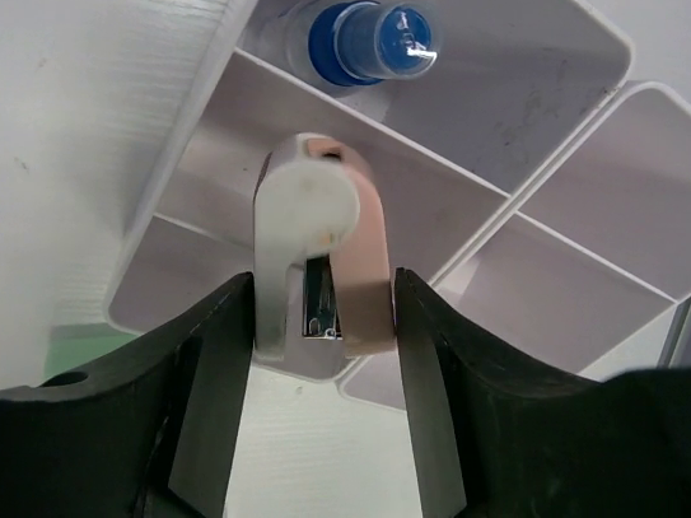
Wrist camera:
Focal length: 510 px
The along-axis distance from the fingertips to the small blue-capped bottle works out to 1.5 in.
With respect to the gripper tips, the lateral displacement of the small blue-capped bottle is 0.2 in to the right.
